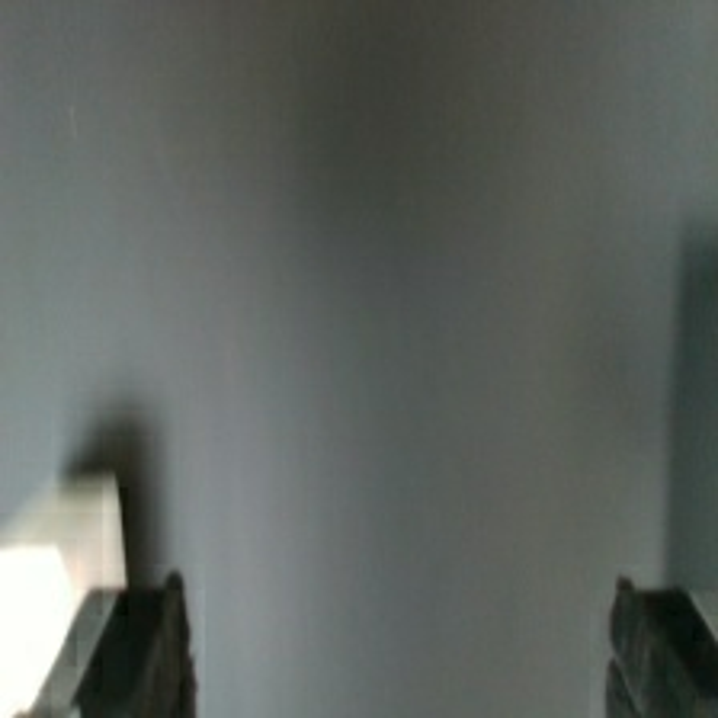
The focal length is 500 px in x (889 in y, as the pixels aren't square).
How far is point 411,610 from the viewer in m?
0.159

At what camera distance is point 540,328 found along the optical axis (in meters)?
0.150

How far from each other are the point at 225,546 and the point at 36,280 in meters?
0.071

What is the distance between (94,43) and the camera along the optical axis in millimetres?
143

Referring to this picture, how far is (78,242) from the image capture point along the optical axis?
0.148 metres

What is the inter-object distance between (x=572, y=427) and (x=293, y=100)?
0.324 feet

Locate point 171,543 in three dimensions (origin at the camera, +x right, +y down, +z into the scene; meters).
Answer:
(-0.060, 0.033, 0.158)

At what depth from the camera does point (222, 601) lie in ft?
0.522

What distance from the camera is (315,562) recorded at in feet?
0.518

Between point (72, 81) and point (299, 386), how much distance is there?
80 millimetres

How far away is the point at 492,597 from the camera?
0.519ft

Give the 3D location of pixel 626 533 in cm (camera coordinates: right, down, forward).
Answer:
(8.0, 3.1, 15.6)

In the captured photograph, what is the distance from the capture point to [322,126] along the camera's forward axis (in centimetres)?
14.5

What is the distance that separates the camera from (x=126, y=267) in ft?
0.490

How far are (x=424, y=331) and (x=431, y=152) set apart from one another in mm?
29

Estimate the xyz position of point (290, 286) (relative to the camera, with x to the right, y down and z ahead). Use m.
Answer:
(-0.022, -0.011, 0.150)

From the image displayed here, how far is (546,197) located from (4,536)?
0.174 m

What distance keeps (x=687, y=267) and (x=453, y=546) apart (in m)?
0.082
